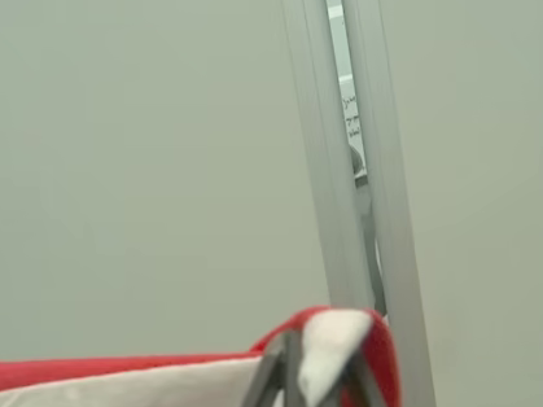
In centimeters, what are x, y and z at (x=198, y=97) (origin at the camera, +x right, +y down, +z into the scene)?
(-5.7, -8.3, 53.5)

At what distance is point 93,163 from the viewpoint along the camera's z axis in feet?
1.834

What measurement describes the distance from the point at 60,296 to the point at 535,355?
39.8 cm

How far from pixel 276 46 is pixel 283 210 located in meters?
0.127

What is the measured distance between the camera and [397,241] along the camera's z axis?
0.481 metres

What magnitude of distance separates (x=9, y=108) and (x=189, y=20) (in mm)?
183

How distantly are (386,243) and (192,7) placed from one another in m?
0.245

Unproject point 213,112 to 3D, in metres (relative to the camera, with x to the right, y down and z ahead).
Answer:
(-0.046, -0.072, 0.531)

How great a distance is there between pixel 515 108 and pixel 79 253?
0.371 metres

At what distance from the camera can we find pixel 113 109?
1.822 ft

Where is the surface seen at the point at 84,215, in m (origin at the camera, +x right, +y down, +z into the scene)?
(-0.160, 0.012, 0.561)

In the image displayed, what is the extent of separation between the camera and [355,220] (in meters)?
0.495

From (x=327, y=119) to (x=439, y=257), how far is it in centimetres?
13.6

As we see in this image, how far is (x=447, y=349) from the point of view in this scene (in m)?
0.467

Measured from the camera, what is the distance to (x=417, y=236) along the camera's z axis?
0.477 metres

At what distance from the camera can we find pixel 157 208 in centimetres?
54.3

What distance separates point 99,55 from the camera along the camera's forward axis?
56.0 centimetres

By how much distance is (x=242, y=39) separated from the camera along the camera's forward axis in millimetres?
526
